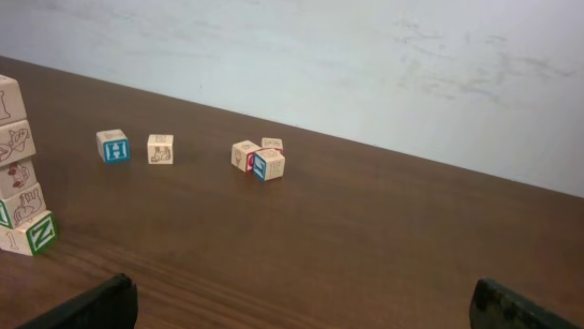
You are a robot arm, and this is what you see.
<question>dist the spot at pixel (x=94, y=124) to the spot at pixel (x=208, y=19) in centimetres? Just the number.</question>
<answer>25.3</answer>
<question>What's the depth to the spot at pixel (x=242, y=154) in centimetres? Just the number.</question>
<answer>47.3</answer>
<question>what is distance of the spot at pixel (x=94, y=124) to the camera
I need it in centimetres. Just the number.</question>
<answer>54.4</answer>
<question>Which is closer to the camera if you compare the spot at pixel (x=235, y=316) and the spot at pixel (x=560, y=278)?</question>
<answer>spot at pixel (x=235, y=316)</answer>
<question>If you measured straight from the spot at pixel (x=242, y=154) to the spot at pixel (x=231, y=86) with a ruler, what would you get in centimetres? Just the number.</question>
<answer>22.0</answer>
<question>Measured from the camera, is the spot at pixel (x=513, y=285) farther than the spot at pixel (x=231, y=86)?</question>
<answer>No.</answer>
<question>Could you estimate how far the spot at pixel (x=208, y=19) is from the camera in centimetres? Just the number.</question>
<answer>60.1</answer>
